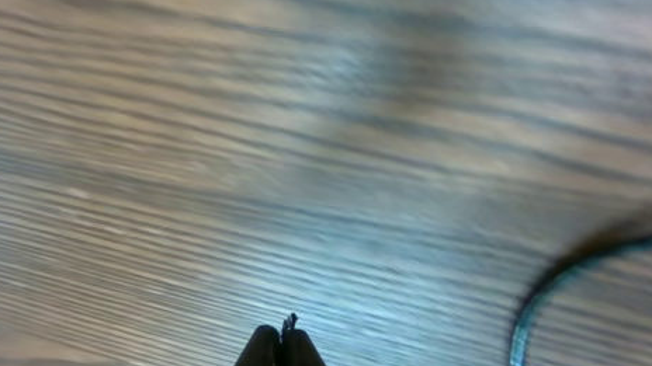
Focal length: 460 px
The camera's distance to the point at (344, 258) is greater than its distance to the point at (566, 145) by 0.024m.
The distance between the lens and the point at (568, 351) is 0.153m.
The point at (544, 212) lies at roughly 0.140m from the camera.
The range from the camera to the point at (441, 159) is 0.140m.
